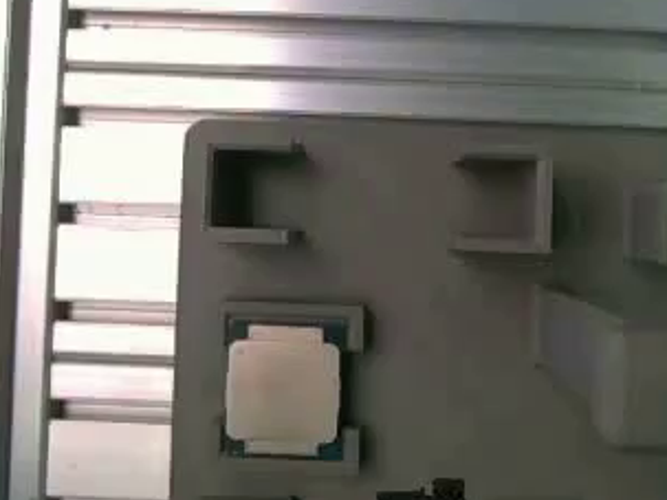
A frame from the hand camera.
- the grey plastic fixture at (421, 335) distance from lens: 35.1 centimeters
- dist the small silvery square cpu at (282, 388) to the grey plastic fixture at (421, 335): 5.9 centimeters
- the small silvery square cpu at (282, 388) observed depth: 34.0 centimeters
